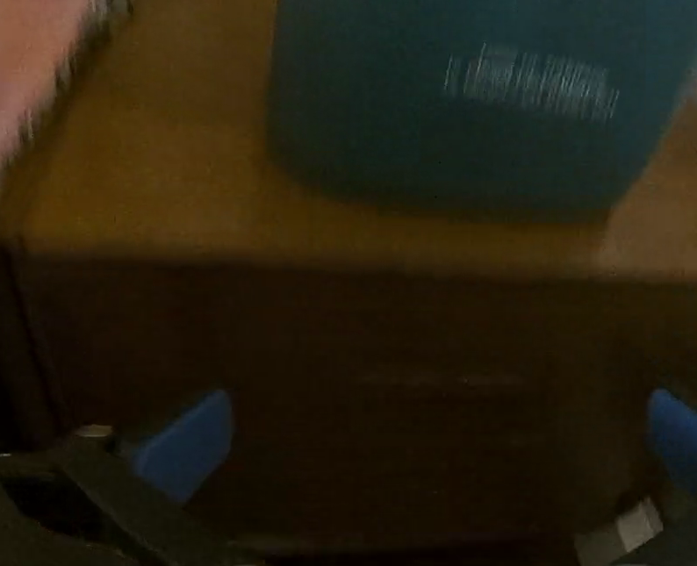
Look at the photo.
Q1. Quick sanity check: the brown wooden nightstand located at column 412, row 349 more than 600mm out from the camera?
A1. Nope

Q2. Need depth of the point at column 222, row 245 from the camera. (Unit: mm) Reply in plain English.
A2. The depth of the point at column 222, row 245 is 268mm.

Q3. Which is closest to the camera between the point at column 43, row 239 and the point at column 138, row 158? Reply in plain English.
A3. In this photo, of the point at column 43, row 239 and the point at column 138, row 158, the one closer to the camera is the point at column 43, row 239.

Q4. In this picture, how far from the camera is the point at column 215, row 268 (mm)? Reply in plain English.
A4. The distance between the lens and the point at column 215, row 268 is 270mm.

